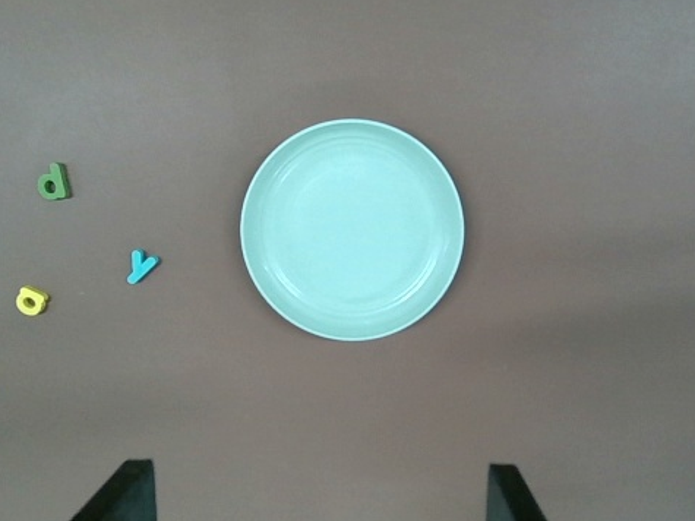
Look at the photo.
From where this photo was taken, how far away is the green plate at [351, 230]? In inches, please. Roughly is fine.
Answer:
21
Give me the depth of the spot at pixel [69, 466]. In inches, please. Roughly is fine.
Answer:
23
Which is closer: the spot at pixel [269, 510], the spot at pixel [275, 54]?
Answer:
spot at pixel [275, 54]
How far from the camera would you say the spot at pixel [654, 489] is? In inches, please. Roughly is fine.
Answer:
22
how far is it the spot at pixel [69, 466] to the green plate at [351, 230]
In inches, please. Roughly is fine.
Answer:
15
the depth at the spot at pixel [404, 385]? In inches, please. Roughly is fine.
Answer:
22
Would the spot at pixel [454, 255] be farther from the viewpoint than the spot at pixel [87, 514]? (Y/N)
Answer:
Y
